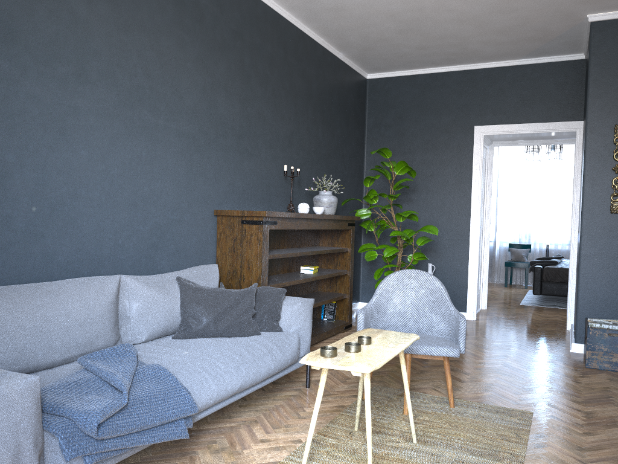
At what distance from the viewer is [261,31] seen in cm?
452

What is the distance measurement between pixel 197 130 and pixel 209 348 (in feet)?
5.48

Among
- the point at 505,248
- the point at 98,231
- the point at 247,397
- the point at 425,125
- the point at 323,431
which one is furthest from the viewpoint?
the point at 505,248

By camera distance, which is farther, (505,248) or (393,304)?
(505,248)

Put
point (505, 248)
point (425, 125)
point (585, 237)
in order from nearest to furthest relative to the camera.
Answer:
point (585, 237), point (425, 125), point (505, 248)

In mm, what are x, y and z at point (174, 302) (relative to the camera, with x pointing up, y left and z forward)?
(-351, 762, 3038)

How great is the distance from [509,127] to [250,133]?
3243mm

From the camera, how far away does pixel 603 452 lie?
2.67m

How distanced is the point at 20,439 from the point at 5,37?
1.85 meters

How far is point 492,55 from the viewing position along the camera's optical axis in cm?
591

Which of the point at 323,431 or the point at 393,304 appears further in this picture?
the point at 393,304

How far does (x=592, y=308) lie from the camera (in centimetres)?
478

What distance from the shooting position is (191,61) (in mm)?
3707

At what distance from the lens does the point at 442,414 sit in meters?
3.13

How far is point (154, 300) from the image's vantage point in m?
2.93

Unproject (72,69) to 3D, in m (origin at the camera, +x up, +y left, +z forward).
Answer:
(0.90, 1.25, 2.84)

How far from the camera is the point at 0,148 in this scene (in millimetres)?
2501

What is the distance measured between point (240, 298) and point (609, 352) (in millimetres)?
3015

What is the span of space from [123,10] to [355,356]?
241 centimetres

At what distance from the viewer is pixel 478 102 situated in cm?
626

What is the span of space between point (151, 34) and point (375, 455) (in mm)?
2773

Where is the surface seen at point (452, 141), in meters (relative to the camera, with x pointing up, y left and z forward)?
(1.19, -1.72, 6.41)
